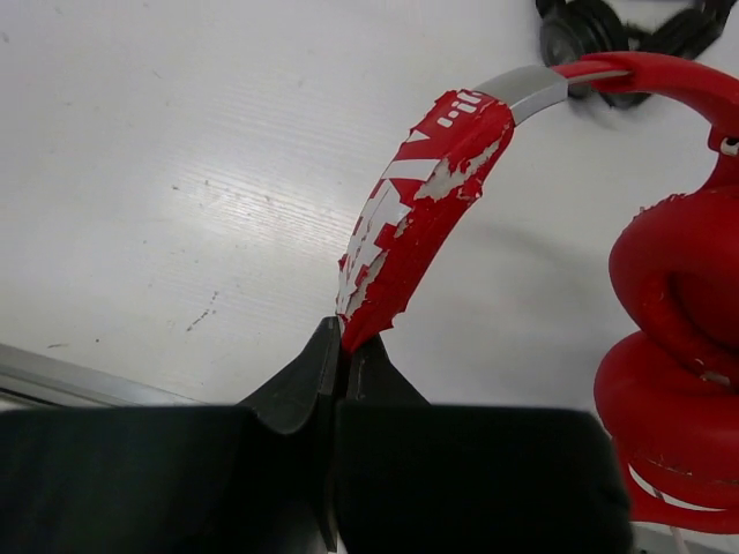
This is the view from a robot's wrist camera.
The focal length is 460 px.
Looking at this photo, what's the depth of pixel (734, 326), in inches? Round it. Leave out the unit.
6

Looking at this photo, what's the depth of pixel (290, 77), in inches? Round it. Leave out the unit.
14

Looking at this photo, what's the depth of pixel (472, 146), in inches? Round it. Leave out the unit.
4

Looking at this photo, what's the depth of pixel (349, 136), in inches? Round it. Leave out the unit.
14

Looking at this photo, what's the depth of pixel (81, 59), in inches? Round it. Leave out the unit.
14

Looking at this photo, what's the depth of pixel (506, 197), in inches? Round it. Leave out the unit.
14

